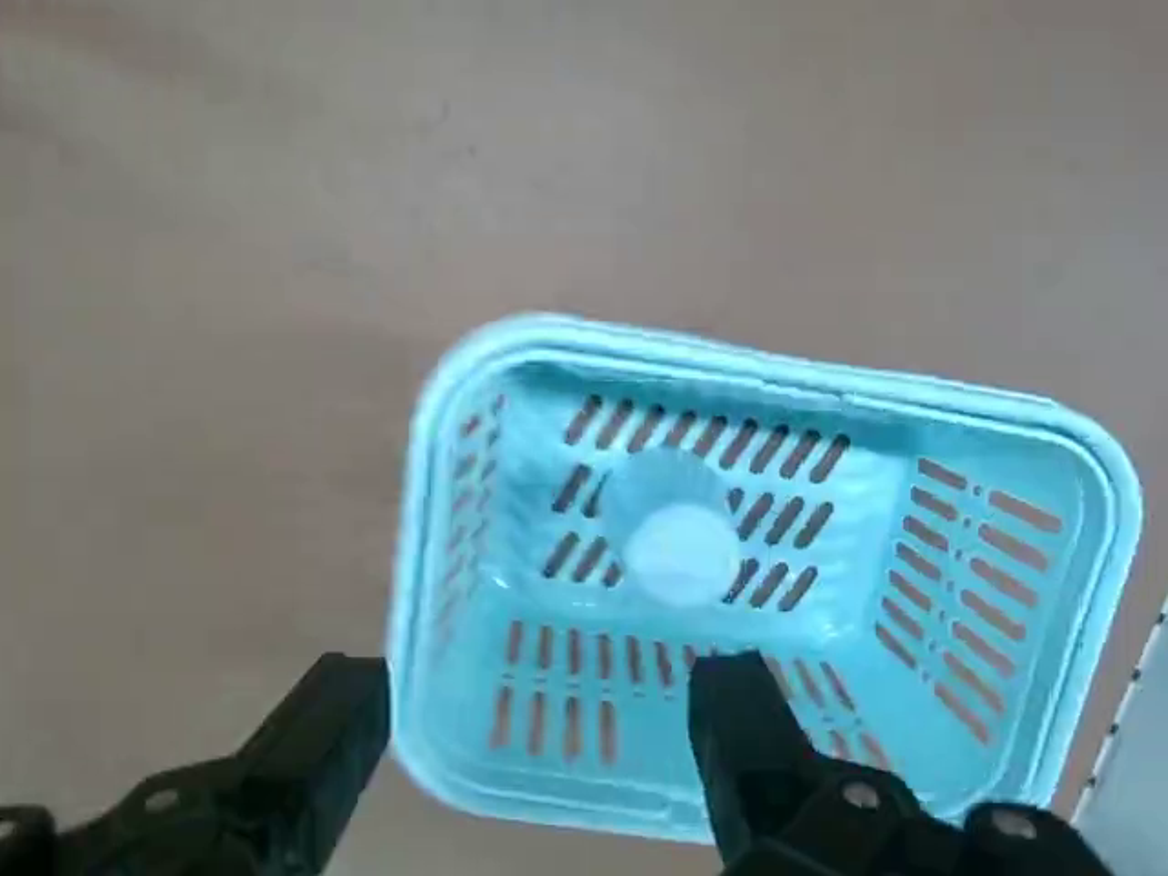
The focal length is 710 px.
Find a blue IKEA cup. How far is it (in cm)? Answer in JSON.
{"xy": [679, 541], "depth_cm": 33.0}
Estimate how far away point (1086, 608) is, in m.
0.275
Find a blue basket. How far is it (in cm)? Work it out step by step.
Pixel: (767, 378)
Endpoints: (397, 547), (1103, 648)
Span in the image = sqrt((1103 - 397)^2 + (648 - 547)^2) = 713 px
True span ≈ 27.8 cm
Distance from the camera = focal length * true span / span in the image = 710 * 27.8 / 713 = 27.7 cm
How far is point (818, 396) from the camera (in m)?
0.264
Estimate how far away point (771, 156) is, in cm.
37.9
